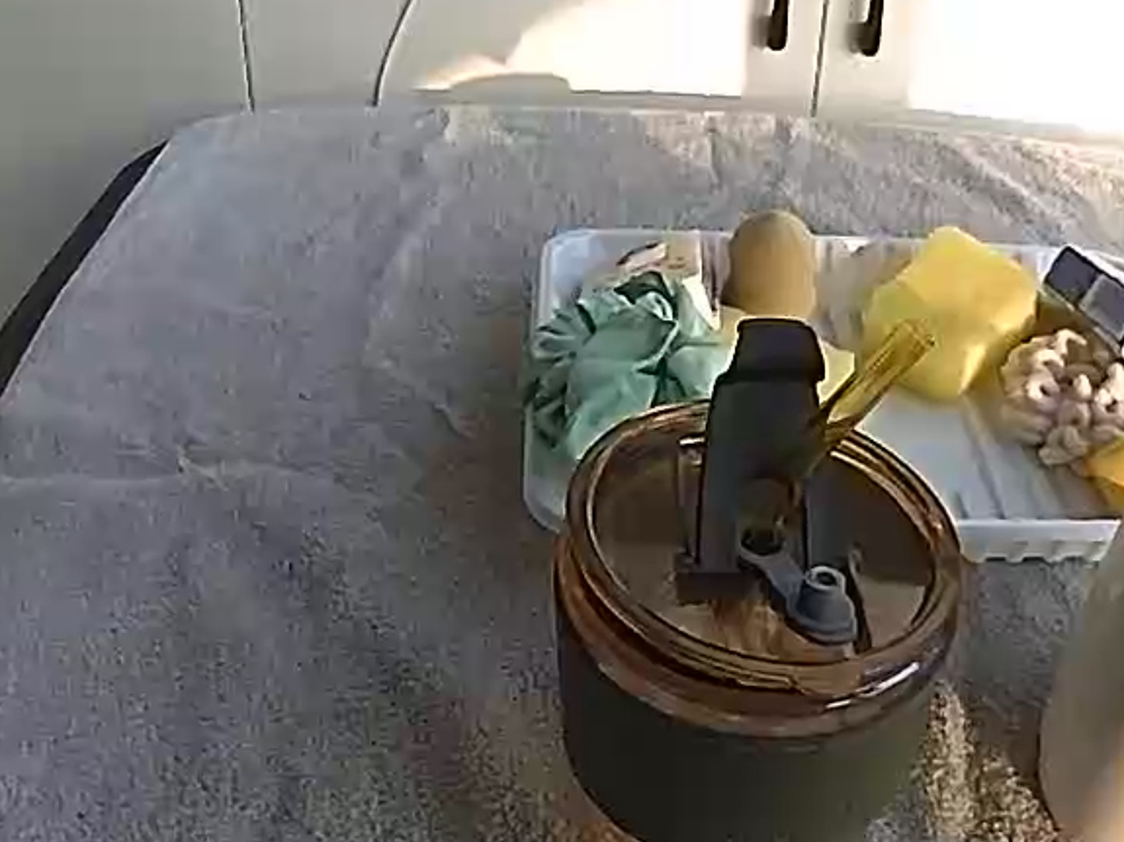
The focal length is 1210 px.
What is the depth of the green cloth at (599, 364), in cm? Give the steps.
Physical span: about 6.9 cm
Edges: (524, 401), (710, 311)
Span in the image = sqrt((710 - 524)^2 + (401 - 311)^2) = 207 px
Depth = focal length * physical span / span in the image = 1210 * 6.9 / 207 = 40.3 cm
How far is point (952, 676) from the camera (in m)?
0.371
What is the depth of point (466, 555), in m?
0.397
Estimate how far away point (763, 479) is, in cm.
25.3
